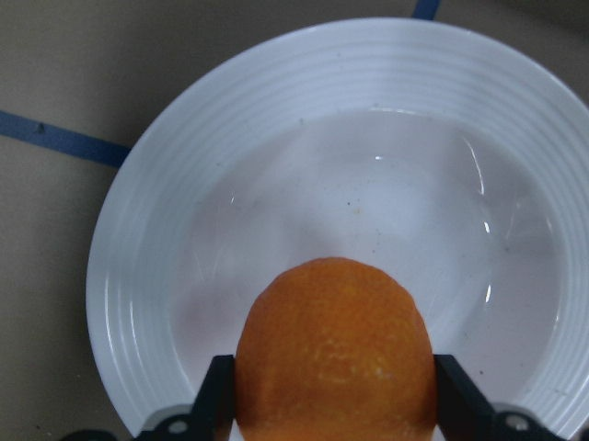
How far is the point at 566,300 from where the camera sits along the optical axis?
0.589ft

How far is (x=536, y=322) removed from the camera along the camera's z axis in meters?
0.187

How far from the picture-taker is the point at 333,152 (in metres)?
0.168

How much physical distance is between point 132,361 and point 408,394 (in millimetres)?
111

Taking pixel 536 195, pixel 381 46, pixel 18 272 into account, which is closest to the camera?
pixel 381 46

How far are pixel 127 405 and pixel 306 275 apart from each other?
100mm

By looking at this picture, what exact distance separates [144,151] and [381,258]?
0.108 metres

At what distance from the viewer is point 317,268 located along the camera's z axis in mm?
146

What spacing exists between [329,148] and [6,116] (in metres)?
0.132

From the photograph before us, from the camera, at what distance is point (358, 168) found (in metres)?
0.174

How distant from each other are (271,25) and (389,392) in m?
0.142

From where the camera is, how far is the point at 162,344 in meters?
0.176

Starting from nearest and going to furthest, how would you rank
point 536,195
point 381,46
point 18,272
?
point 381,46 < point 536,195 < point 18,272

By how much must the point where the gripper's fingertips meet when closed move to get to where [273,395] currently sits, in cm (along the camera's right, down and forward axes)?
(-1.9, -0.5, -3.1)

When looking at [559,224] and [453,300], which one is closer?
[559,224]

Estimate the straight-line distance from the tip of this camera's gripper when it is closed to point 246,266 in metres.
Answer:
0.057

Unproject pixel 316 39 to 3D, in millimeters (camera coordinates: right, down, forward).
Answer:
(6, -61, 145)

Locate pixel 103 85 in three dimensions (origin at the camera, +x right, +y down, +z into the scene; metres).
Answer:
(-0.079, -0.055, 0.173)

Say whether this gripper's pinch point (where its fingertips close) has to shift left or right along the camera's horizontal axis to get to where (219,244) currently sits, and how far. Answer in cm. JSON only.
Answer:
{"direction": "left", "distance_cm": 4.5}

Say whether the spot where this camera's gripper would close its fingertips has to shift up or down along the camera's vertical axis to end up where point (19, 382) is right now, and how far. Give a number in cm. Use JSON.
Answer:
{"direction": "down", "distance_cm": 2.1}

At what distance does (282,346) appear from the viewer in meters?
0.130

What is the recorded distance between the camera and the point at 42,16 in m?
0.166

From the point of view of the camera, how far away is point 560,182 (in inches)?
6.48

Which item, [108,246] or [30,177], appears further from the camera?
[30,177]

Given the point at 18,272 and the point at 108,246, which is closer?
the point at 108,246

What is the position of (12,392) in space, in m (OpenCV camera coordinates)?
(-0.140, 0.085, 0.206)

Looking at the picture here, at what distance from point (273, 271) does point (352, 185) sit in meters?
0.052
